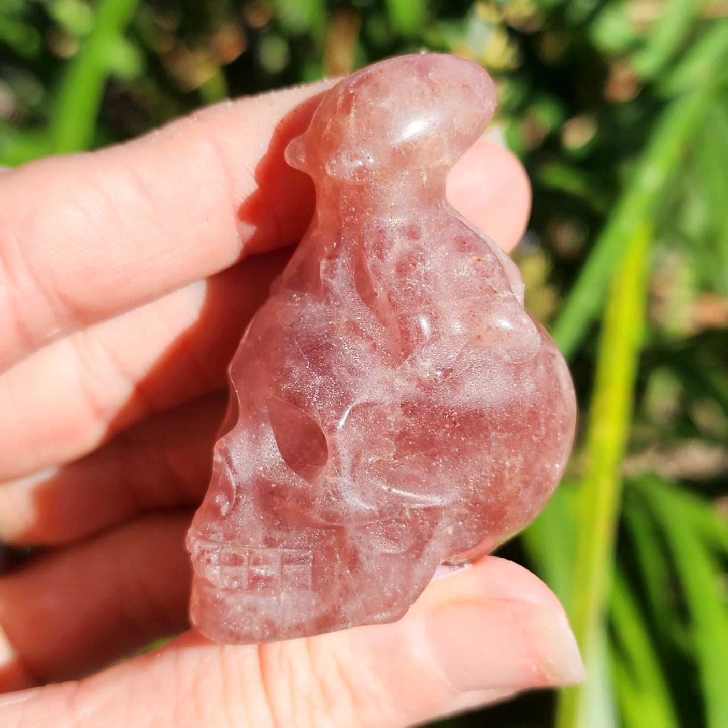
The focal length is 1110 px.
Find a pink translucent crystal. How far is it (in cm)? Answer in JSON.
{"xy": [380, 382], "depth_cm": 11.5}
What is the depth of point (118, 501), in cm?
16.2
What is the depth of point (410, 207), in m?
0.117
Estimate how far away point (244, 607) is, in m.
0.115
